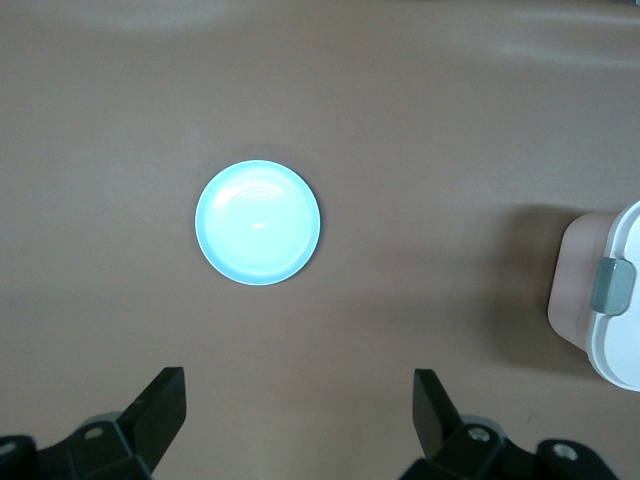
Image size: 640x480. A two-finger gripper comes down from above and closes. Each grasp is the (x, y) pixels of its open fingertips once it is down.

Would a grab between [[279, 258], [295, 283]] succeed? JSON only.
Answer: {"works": true}

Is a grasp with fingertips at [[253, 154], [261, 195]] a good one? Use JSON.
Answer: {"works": true}

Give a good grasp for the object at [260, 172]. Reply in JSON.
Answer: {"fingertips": [[278, 229], [327, 236]]}

